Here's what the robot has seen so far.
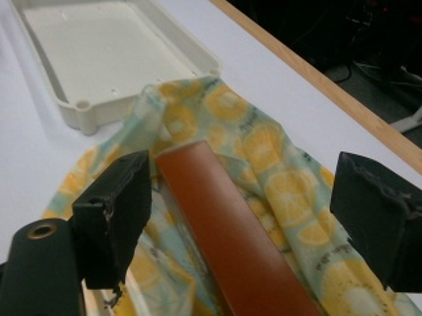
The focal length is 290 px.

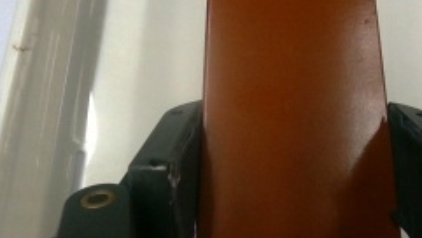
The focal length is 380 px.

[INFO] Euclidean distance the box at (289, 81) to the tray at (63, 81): 104 mm
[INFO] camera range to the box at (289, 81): 86 mm
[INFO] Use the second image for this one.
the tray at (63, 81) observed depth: 157 mm
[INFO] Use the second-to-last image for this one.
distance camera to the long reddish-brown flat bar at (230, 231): 203 mm
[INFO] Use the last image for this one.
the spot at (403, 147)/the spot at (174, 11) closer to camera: the spot at (403, 147)
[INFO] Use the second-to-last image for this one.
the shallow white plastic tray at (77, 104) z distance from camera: 289 mm
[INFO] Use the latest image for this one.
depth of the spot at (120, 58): 166 mm
